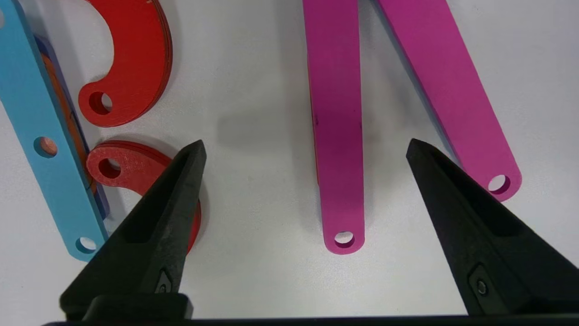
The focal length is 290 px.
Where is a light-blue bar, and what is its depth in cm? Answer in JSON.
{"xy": [40, 135], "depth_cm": 12.2}
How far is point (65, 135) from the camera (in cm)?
12.2
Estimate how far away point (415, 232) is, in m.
0.151
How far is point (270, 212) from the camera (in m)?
0.148
